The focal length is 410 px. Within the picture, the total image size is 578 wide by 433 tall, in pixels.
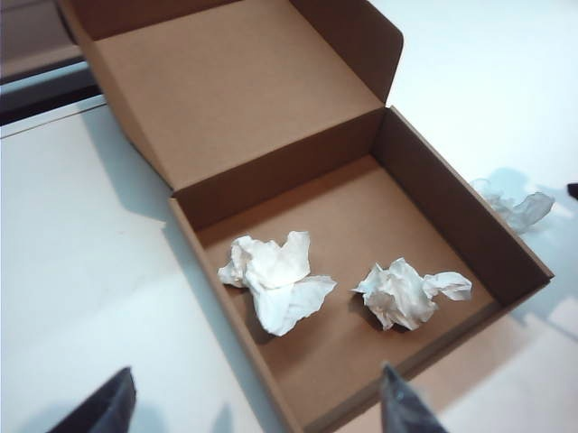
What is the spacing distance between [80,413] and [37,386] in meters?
0.254

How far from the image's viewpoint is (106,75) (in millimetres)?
329

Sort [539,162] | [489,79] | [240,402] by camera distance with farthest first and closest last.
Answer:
[489,79], [539,162], [240,402]

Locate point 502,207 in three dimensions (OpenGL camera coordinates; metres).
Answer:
(0.182, 0.009, -0.365)

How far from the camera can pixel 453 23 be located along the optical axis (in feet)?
1.707

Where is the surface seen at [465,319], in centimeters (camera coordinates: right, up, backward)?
(13.3, -8.1, -32.5)

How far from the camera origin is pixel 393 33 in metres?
0.319

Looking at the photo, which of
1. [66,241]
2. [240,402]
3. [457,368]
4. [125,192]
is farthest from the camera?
[125,192]

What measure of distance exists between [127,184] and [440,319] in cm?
28.7

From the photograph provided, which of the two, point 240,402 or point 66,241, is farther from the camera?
point 66,241

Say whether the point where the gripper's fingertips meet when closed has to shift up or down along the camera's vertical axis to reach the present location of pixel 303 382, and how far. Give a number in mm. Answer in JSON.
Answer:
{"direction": "down", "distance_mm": 80}

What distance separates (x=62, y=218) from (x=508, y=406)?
37.6 cm

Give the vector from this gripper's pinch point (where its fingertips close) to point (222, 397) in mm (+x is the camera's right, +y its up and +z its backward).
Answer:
(-42, -87, -191)

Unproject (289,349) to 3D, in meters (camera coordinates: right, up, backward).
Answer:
(-0.005, -0.097, -0.303)

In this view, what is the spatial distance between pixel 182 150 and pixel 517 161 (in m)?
0.326

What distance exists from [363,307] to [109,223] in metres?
0.220

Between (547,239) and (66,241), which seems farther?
(547,239)

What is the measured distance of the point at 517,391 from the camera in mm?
305

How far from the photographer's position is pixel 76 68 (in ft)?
1.397

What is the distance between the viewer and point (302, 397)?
0.942 ft

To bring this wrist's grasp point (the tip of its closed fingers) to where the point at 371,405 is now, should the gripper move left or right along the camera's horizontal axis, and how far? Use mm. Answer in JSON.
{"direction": "right", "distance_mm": 56}

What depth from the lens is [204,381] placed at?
11.41 inches

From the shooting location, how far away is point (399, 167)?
1.230 ft

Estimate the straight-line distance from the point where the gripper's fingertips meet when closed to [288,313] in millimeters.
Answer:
183

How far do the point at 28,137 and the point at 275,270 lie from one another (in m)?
0.267

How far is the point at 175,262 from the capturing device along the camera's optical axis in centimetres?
33.1
